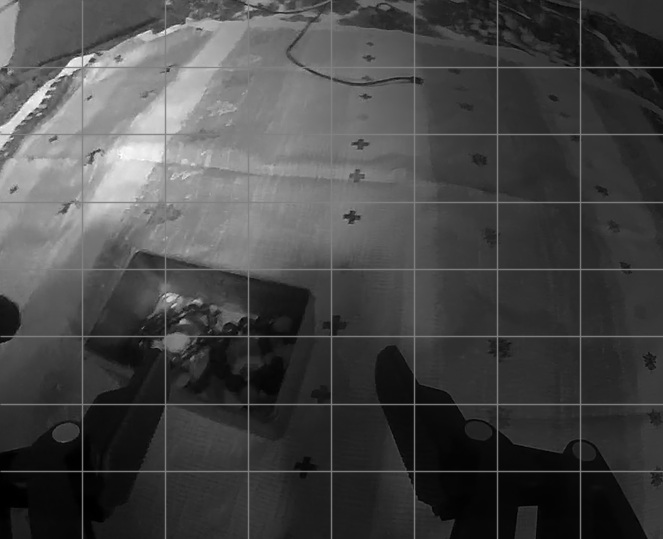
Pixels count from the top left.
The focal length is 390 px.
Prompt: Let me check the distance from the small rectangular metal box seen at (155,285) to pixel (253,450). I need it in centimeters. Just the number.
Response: 15.5

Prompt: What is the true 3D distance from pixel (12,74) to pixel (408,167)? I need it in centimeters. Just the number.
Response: 85.8

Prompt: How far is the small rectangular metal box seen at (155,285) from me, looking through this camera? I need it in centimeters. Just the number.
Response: 29.4

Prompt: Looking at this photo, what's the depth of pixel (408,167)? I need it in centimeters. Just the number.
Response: 41.1

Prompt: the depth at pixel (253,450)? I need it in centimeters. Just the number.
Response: 24.9

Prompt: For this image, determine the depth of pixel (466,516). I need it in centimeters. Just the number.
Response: 5.8

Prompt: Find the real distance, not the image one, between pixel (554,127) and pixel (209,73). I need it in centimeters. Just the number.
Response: 54.3

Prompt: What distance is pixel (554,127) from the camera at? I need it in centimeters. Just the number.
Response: 48.8

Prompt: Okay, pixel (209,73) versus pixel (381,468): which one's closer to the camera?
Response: pixel (381,468)

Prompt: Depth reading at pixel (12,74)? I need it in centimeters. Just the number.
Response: 55.4

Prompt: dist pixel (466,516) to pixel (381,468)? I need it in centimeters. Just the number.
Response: 20.6

